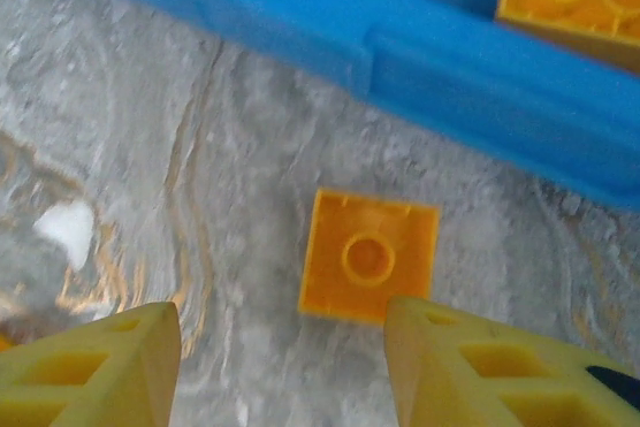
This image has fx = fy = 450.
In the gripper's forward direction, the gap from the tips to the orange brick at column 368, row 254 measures 2.4 cm.
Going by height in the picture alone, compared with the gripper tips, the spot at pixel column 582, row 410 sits lower.
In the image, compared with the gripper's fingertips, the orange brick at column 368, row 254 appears higher.
